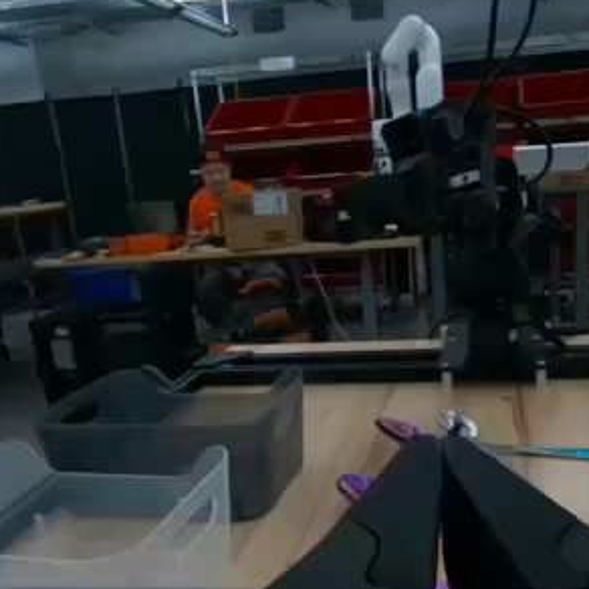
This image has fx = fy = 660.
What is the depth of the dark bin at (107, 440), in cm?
51.7
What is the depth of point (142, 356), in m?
2.956
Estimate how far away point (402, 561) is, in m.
0.064
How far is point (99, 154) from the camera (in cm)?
428.2
